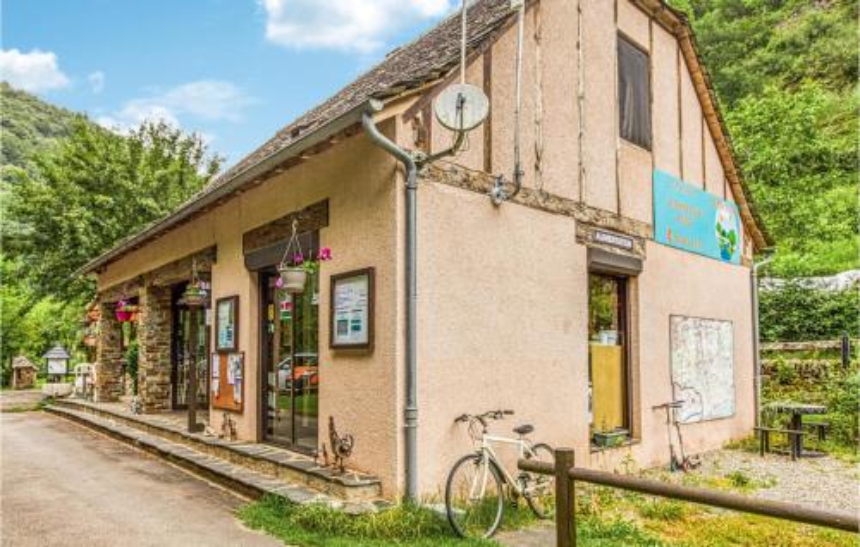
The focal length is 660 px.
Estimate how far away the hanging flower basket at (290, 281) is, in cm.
672.3
